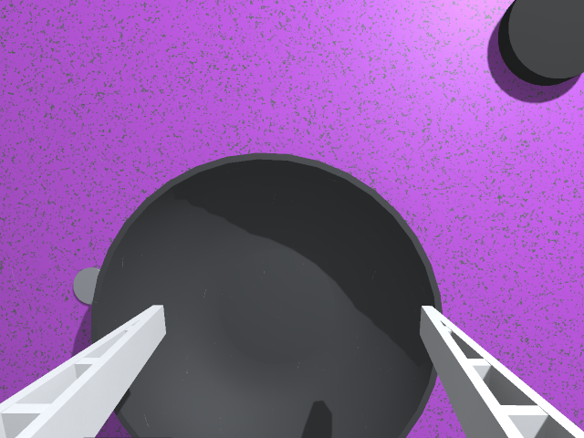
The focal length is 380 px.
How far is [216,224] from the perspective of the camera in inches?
8.30

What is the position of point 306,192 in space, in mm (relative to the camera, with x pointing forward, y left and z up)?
(196, -8, 13)

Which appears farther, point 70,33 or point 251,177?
point 70,33

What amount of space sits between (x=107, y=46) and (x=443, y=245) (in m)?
0.224

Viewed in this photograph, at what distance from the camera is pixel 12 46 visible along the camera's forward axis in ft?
0.754

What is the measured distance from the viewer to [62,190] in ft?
0.758

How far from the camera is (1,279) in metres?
0.237

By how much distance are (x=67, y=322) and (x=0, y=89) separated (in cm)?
14.0

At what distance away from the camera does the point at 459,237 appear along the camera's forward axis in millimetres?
211

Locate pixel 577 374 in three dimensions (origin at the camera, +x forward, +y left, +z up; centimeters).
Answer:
(20.8, -16.5, -9.0)

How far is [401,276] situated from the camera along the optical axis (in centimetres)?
19.0

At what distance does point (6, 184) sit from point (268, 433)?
0.207 m

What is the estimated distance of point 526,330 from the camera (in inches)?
8.27

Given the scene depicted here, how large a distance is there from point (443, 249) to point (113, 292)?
176 mm

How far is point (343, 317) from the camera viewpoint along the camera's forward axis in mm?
215
